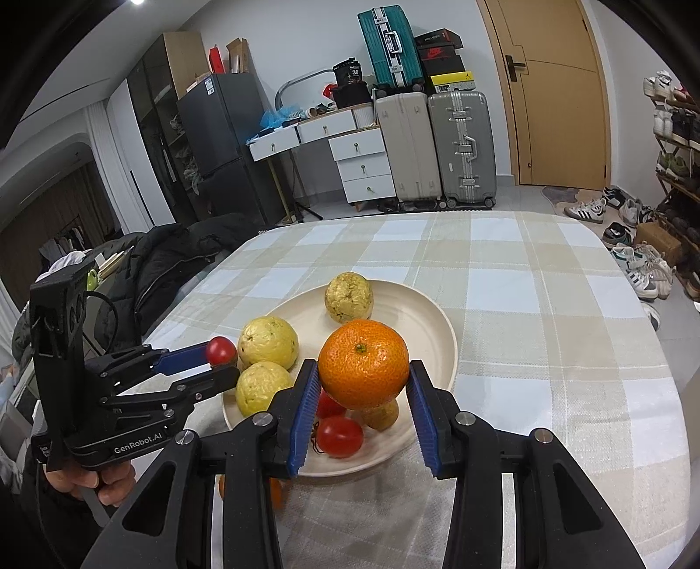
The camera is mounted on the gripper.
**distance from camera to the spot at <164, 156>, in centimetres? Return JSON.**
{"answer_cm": 198.7}

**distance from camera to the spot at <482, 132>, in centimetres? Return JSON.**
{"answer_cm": 126.1}

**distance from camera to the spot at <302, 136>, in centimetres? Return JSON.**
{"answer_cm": 158.2}

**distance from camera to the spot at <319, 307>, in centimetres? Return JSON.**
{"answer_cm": 30.5}

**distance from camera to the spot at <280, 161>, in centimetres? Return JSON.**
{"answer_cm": 210.1}

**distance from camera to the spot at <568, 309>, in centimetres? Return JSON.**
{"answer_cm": 22.3}

